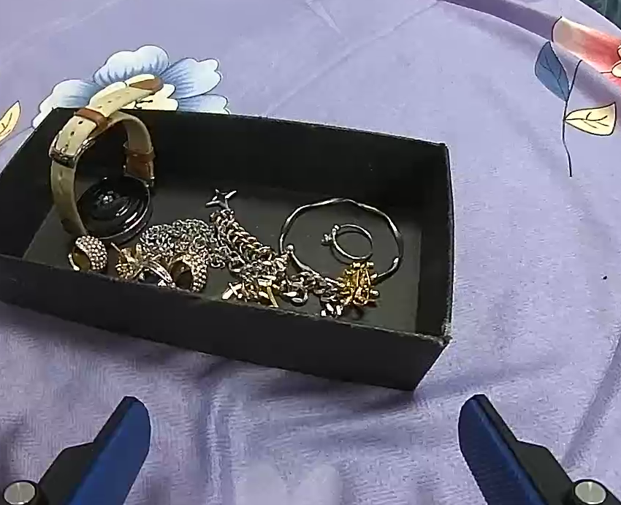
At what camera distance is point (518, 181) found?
0.733ft

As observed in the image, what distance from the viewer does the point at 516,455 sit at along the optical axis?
0.266 feet

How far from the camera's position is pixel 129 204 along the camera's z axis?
0.203m

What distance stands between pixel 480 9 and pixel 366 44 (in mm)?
130

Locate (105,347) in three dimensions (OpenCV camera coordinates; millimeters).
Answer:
(-84, 38, 167)

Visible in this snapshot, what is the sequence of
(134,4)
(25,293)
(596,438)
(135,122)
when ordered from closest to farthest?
(596,438), (25,293), (135,122), (134,4)

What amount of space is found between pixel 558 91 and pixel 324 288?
24.2 cm

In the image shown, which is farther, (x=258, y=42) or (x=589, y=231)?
(x=258, y=42)

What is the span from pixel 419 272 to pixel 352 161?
5.7 centimetres

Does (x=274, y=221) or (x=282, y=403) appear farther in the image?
(x=274, y=221)

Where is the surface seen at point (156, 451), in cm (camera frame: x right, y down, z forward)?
(-5.5, 7.1, 14.4)

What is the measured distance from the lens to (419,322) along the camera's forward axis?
16.8cm

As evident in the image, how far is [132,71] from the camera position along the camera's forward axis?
28.4 cm

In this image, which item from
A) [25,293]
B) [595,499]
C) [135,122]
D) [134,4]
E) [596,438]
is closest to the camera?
[595,499]

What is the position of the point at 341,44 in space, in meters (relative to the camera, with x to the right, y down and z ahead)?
(0.023, -0.152, 0.303)

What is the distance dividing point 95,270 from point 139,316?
1.76 inches

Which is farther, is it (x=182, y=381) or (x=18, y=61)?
(x=18, y=61)

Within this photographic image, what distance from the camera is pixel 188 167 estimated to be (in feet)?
0.703

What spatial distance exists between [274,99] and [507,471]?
24.1 centimetres

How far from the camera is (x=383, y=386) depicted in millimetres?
157

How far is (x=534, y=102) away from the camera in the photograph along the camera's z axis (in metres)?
0.269

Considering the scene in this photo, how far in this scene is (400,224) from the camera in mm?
206

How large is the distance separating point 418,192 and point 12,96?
11.54 inches
